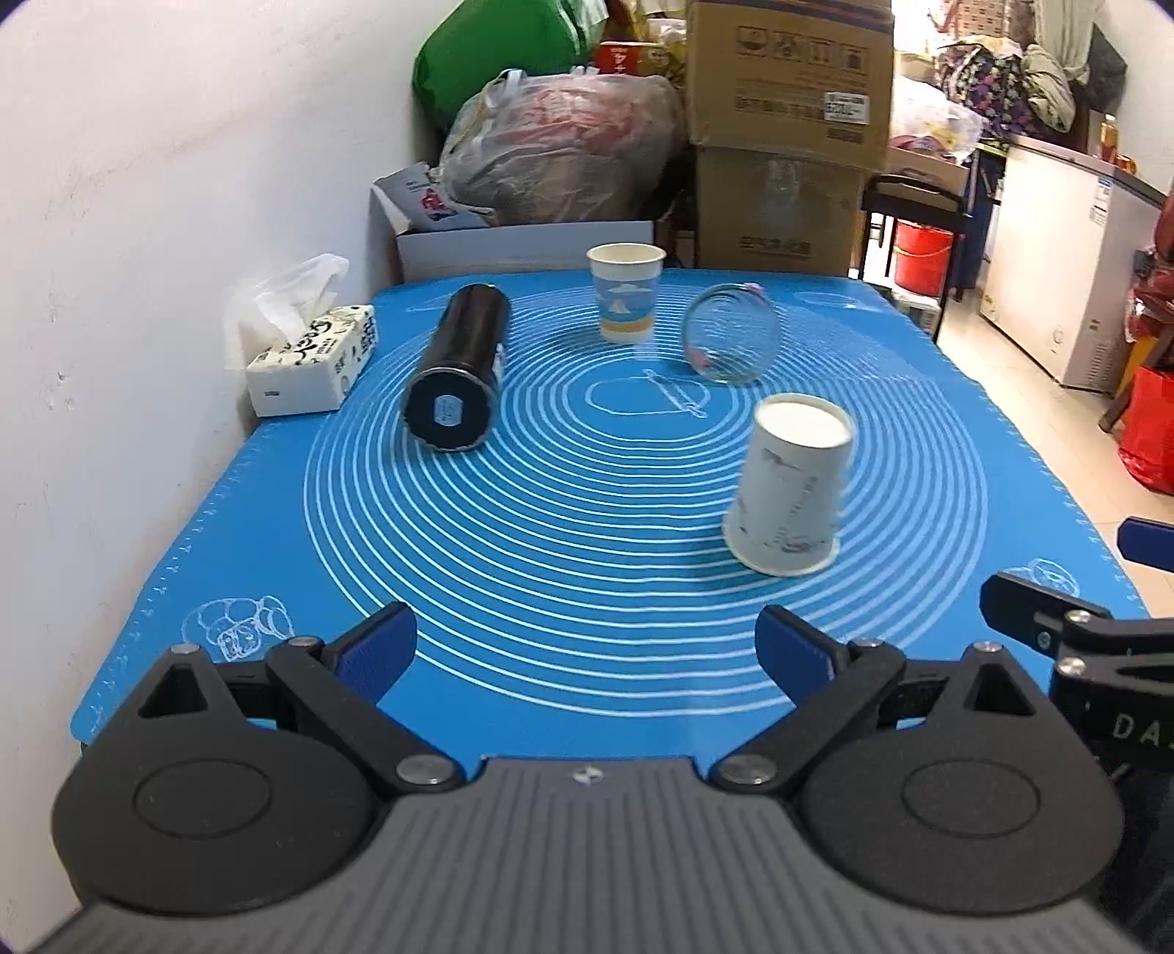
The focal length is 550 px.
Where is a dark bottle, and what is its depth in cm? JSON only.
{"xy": [450, 398], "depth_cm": 36.1}
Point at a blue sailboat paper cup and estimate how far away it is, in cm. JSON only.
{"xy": [625, 269], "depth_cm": 46.1}
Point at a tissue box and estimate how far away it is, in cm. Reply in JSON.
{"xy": [312, 376], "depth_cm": 41.6}
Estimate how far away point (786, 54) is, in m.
0.484
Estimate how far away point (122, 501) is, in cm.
27.9
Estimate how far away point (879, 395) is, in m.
0.427
